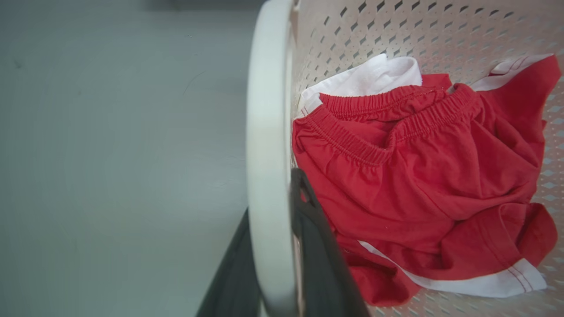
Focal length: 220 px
Comparing pixel x=213, y=152 and pixel x=336, y=186, the more distant object is pixel x=213, y=152.
Taking depth into account, pixel x=201, y=274 and pixel x=195, y=293 are 1.9 centimeters apart.
Ranking pixel x=449, y=225 and pixel x=144, y=110 by depth, the farther comes out as pixel x=144, y=110.
Along the camera's viewing axis, pixel x=201, y=274 is 20.8 centimeters out.
